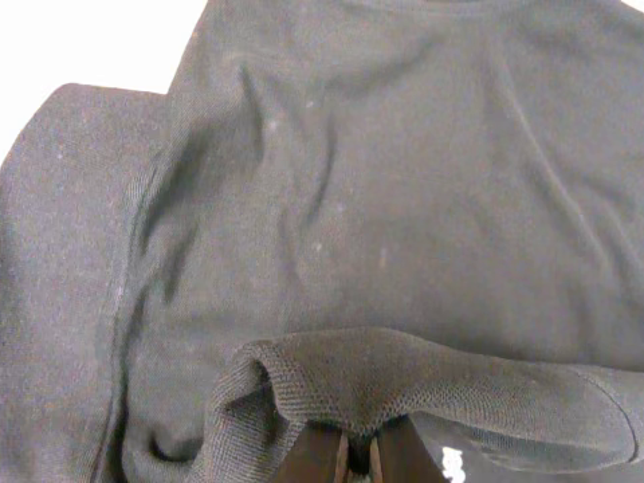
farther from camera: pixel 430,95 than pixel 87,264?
yes
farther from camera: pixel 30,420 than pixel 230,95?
no
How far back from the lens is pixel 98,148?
approx. 21.1 cm
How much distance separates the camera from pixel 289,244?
approx. 22.0 cm
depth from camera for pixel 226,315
approx. 21.2 cm
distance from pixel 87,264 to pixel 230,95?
approx. 10.4 cm
